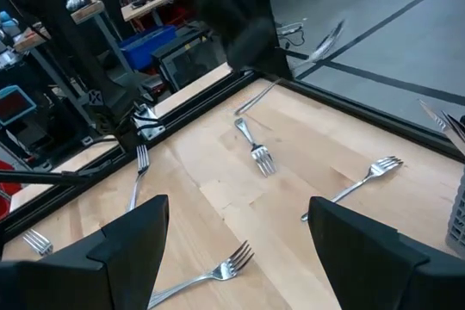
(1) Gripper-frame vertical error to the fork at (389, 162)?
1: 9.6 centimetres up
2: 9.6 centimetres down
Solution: 2
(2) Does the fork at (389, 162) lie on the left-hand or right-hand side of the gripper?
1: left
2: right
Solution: 2
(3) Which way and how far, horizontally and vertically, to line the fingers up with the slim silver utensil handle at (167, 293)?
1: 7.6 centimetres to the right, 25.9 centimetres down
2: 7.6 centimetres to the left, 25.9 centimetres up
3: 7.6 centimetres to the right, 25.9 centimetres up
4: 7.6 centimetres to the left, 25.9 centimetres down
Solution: 4
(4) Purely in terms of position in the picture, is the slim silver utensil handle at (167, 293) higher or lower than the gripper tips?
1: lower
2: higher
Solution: 1
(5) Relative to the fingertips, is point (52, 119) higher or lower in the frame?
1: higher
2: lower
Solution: 1
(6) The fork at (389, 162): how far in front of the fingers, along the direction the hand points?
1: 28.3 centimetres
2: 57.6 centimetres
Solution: 1
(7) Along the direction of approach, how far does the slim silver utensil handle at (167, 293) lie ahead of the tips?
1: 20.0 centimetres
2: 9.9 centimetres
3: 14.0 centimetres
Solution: 1
